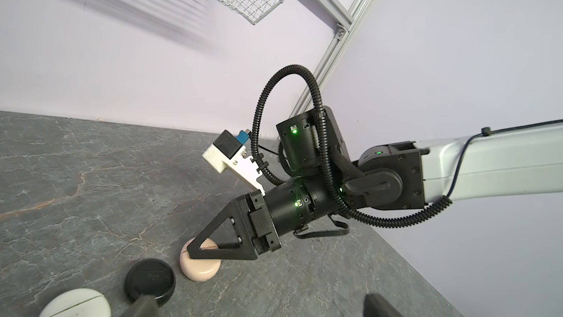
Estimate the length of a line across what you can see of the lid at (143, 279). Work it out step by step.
Actual span ≈ 4.8 cm
Edges: (126, 276), (175, 285)
Span in the image = √((175 − 126)² + (285 − 276)²) = 50 px
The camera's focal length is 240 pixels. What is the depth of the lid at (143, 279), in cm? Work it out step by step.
Depth = focal length × actual span ÷ span in the image = 240 × 4.8 ÷ 50 = 23.0 cm
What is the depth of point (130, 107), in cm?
48.6
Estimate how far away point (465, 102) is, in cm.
58.3
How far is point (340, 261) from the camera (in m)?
0.47
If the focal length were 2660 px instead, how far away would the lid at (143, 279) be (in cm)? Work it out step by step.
Depth = focal length × actual span ÷ span in the image = 2660 × 4.8 ÷ 50 = 255.4 cm
